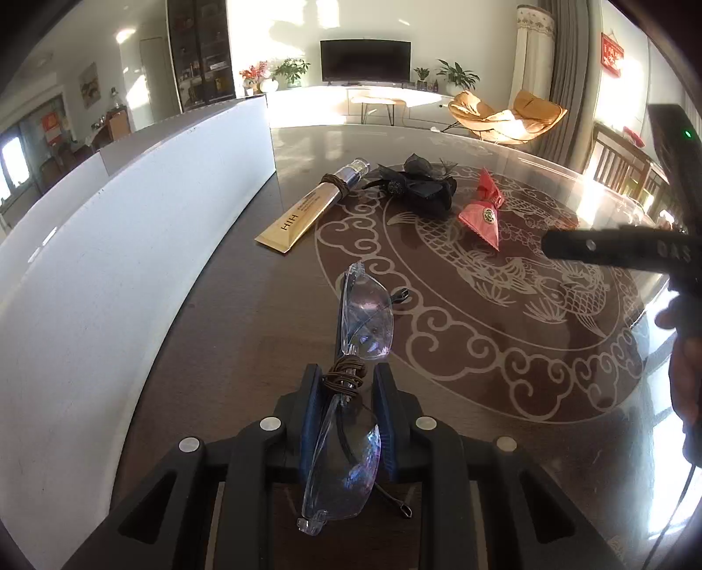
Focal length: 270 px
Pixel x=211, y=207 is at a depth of 0.19 meters.
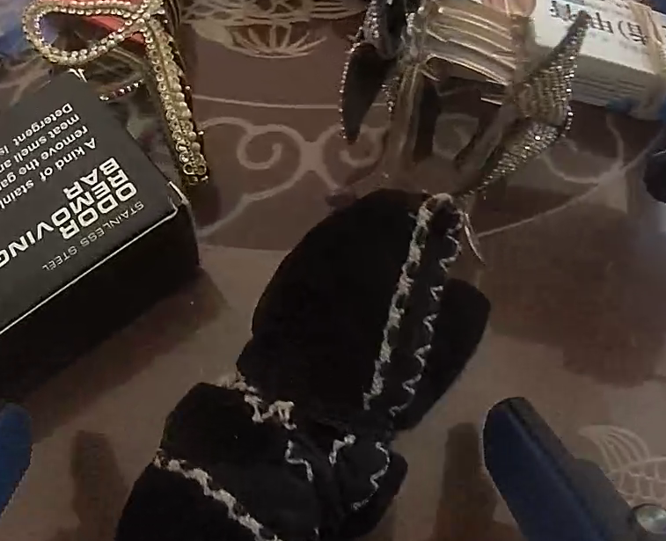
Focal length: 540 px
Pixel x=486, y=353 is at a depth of 0.14 meters.
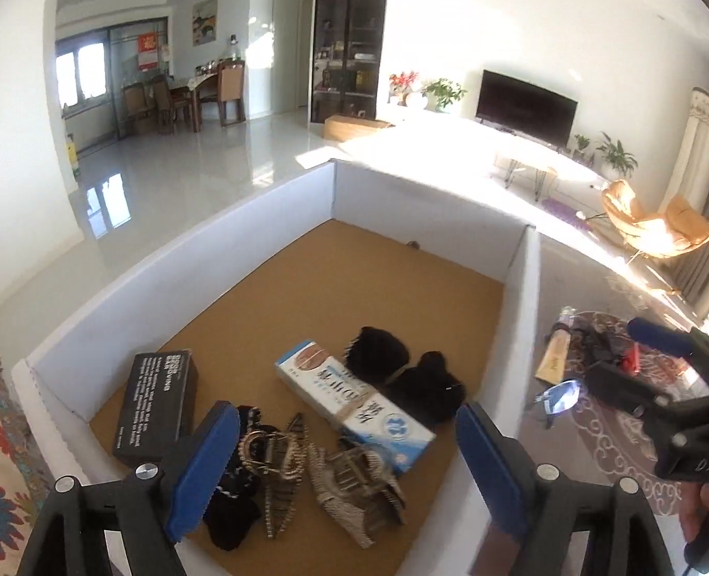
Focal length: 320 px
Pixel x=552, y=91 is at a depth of 2.03 meters.
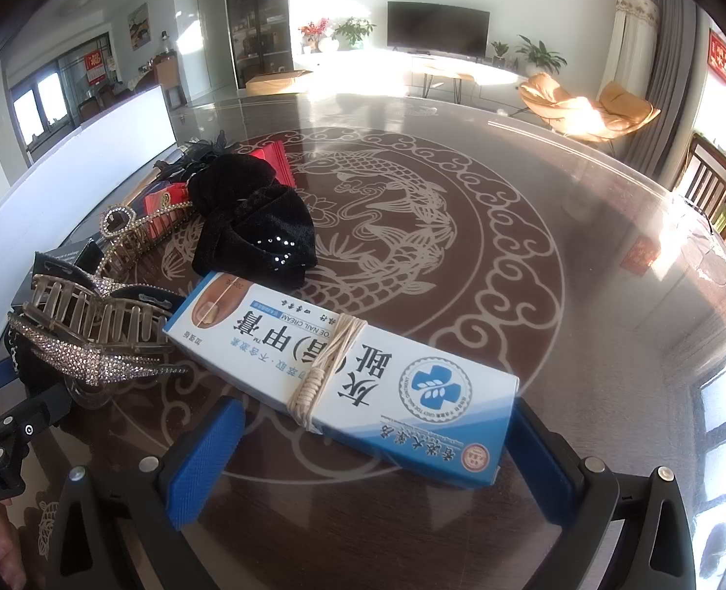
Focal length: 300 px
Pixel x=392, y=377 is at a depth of 0.10 meters.
